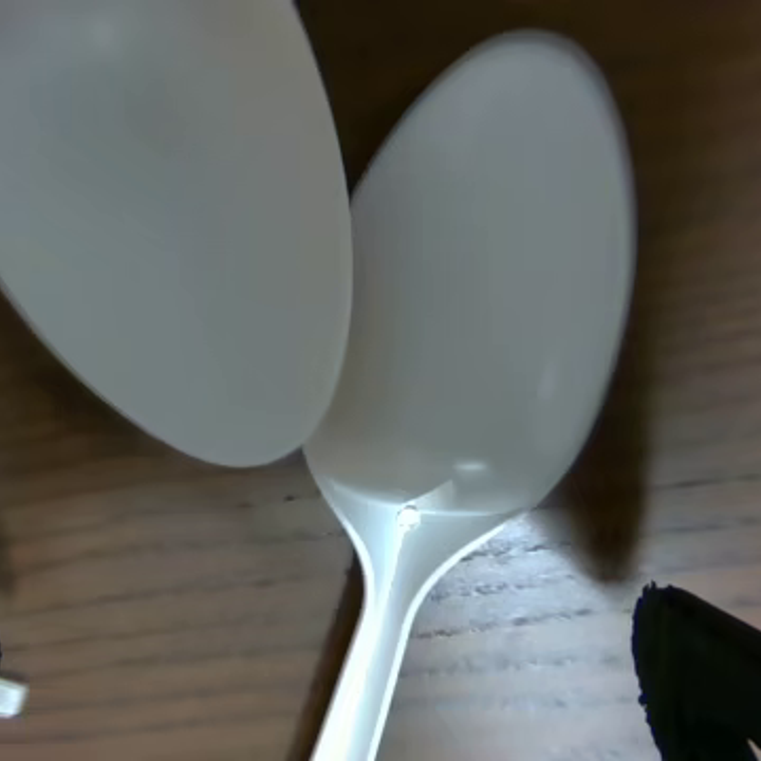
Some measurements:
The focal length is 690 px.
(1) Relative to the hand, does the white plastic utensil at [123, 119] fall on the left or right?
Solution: left
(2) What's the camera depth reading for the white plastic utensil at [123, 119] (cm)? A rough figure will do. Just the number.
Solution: 6
